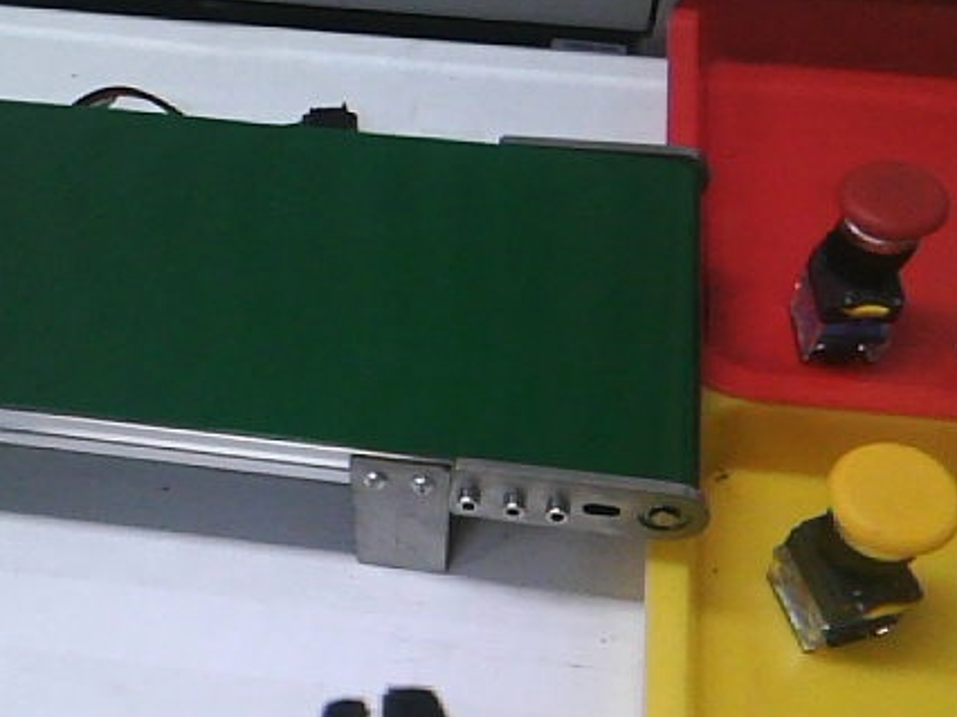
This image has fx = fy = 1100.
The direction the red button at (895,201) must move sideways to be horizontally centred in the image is left.
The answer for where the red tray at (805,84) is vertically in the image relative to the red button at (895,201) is up.
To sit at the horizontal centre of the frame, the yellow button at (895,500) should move left.
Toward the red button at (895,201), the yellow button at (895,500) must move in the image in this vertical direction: up.
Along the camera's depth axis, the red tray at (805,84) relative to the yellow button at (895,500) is farther.
